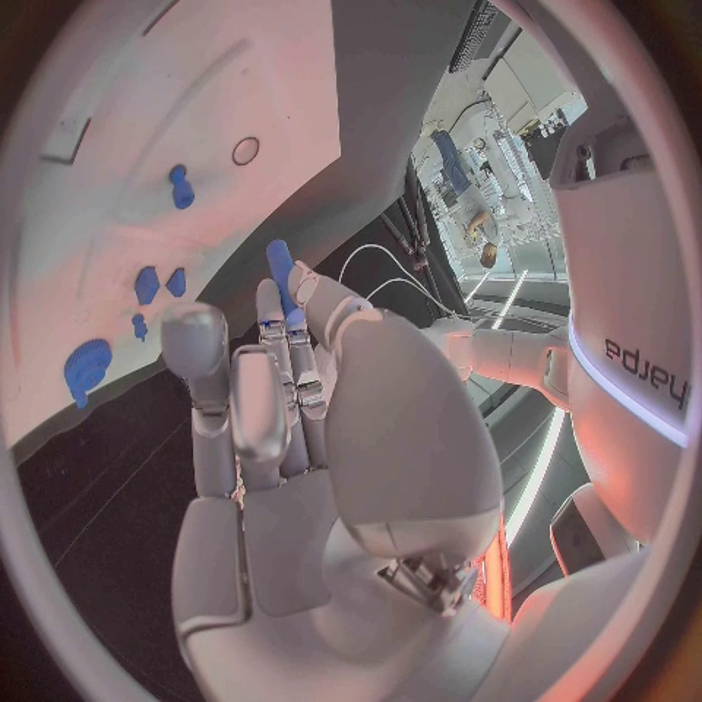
Operator: Which one is closer up, the spot at [312, 202] or the spot at [347, 227]?
Robot: The spot at [312, 202]
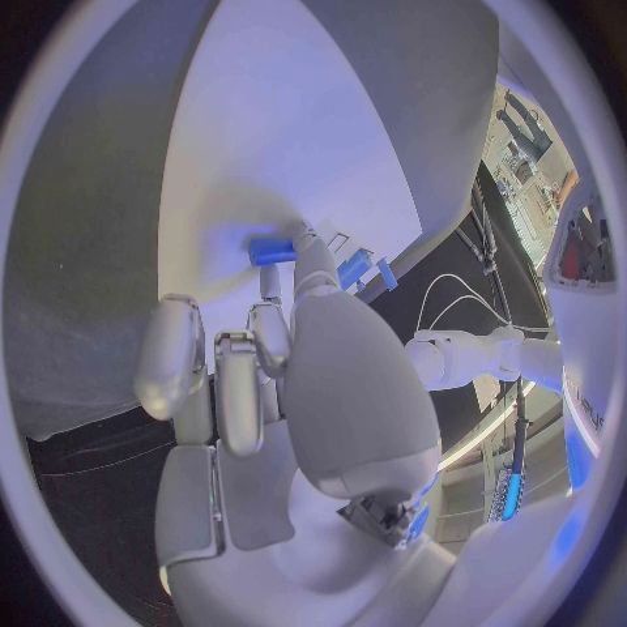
Operator: Which one is closer up, the spot at [388, 307] or the spot at [333, 187]?
Robot: The spot at [333, 187]
